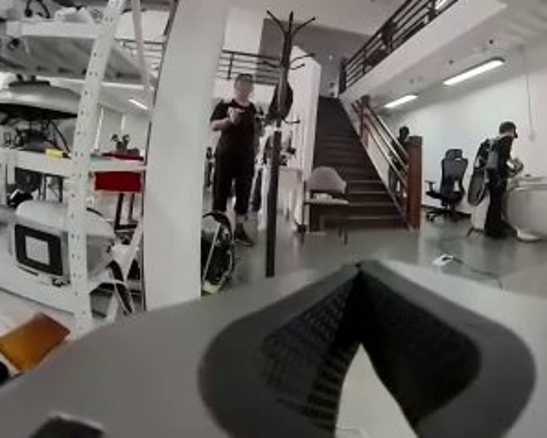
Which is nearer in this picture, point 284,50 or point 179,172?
point 179,172

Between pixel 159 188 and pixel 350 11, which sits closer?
pixel 159 188

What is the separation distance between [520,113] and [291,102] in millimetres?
2883

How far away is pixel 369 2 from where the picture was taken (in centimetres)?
488.5

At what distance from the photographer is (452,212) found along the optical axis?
342.5 cm

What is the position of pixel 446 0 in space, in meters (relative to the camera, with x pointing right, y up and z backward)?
(2.060, 2.619, -2.229)

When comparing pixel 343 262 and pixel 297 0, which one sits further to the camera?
pixel 297 0

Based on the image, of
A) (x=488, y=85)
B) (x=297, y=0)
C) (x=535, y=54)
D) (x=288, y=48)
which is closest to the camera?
(x=288, y=48)

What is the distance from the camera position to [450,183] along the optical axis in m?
3.244

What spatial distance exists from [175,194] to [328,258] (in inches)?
52.73

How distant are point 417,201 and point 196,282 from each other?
2.648 m

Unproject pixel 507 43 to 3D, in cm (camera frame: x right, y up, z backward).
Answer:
(264.7, 188.7, -198.2)

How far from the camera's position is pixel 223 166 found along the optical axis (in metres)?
2.384

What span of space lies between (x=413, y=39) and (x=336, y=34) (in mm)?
3727

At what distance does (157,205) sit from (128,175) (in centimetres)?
146.8

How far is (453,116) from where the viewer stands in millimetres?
3320

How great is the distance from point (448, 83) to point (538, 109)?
1345 millimetres

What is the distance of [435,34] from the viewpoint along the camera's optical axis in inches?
88.68

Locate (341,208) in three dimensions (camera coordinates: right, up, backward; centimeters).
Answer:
(73.1, 9.3, -300.2)

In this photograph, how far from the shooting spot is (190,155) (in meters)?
1.163

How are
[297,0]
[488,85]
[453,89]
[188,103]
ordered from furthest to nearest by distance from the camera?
[297,0]
[453,89]
[488,85]
[188,103]

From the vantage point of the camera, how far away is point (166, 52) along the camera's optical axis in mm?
1027

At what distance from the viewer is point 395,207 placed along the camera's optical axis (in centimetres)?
333.1
